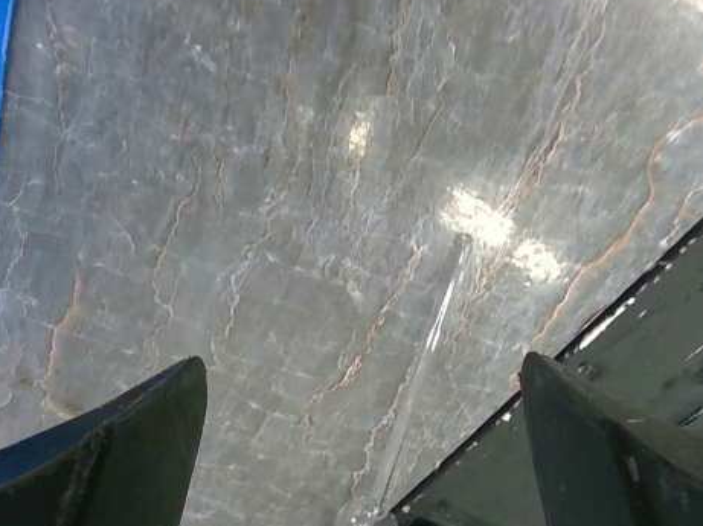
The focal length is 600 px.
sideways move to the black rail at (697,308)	Right 0.130m
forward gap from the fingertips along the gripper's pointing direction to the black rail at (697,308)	0.063m
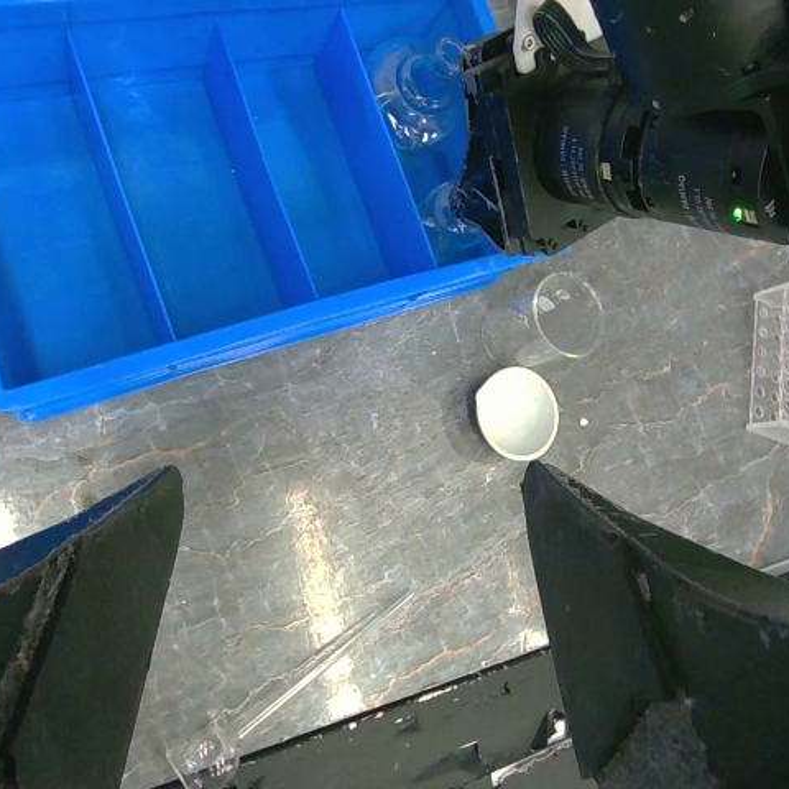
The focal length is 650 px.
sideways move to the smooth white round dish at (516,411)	Right 0.114m
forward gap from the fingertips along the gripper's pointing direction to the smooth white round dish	0.201m
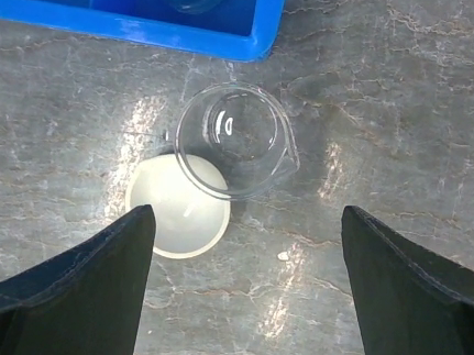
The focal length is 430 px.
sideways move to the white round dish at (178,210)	Left 0.044m
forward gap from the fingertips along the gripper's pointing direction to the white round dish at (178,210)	0.068m
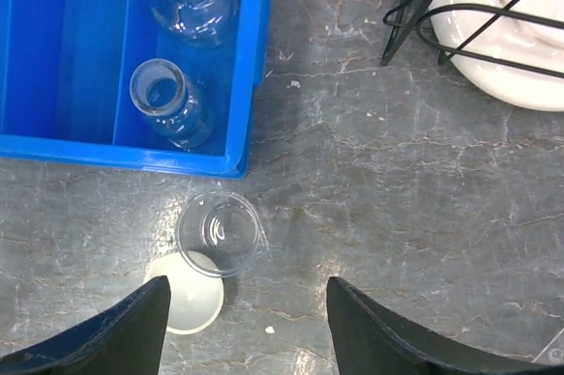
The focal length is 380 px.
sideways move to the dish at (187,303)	Left 0.050m
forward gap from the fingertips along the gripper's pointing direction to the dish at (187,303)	0.072m
